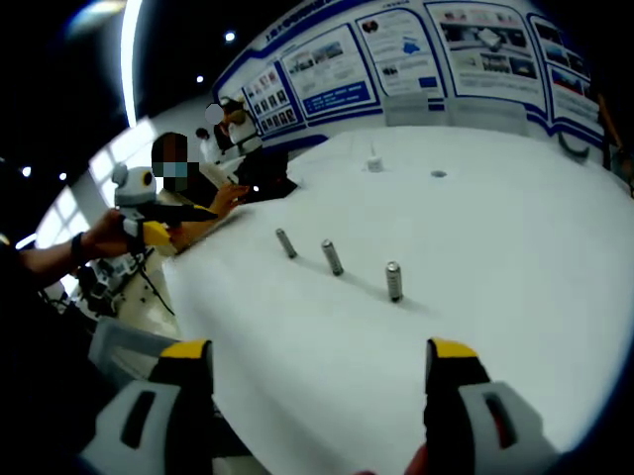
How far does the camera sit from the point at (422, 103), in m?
1.353
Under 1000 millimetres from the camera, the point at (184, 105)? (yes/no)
no
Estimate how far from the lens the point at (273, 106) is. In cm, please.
266.2
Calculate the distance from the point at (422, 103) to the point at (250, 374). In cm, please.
206.4
